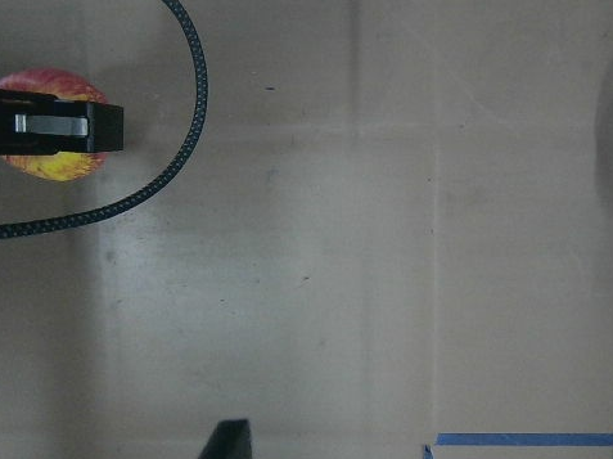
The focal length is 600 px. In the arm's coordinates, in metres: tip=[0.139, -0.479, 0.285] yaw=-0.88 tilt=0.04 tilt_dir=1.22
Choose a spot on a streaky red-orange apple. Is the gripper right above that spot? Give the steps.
Streaky red-orange apple: pixel (64, 165)
Going straight down, the gripper lands at: (412, 267)
Error right in the picture ≈ -0.219 m
Error up in the picture ≈ 0.081 m
Picture right, in the arm's axes = (cos(yaw), sin(yaw)) = (cos(-0.88), sin(-0.88)) = (0.637, -0.771)
Picture up, in the arm's axes = (-sin(yaw), cos(yaw)) = (0.771, 0.637)
Move = error right * picture right + error up * picture up = -0.219 * (0.637, -0.771) + 0.081 * (0.771, 0.637) = (-0.077, 0.220) m
New position = tip + move = (0.139, -0.479) + (-0.077, 0.220) = (0.062, -0.259) m
Distance to move = sqrt((-0.077)^2 + 0.220^2) = 0.233 m
Lined up (within 0.02 m)? 0.233 >= 0.02, so no
